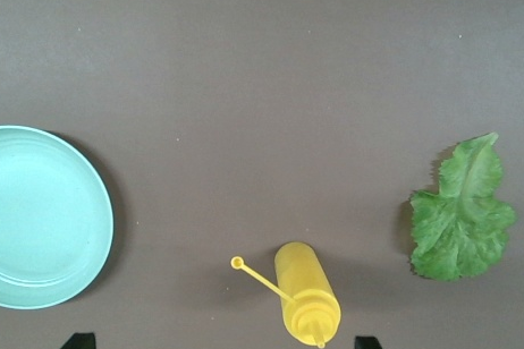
If you cut out the leaf at (461, 223) and the yellow squeeze bottle at (312, 309) and pasted them in a row reversing their left-to-right order, which would be leftmost, the leaf at (461, 223) or the yellow squeeze bottle at (312, 309)?

The leaf

Suppose the camera were aimed squarely at the leaf at (461, 223). Which way, left or right, should it pan to center the yellow squeeze bottle at (312, 309)?

Left

Sliding a ruler held flat across the picture from its top edge downward, which of the yellow squeeze bottle at (312, 309) or the leaf at (461, 223) does the ruler reach first?

The leaf

Suppose the robot wants the mint-green plate at (19, 219) dead centre in its view. Should it rotate the camera left or right?

Left

If the gripper is at the image centre, which way, right or left, must it move in the image to get away from the mint-green plate at (19, 219)?

Right

In pixel coordinates where y counts downward from the top row, which of the leaf at (461, 223) or the yellow squeeze bottle at (312, 309) has the smaller y value?

The leaf

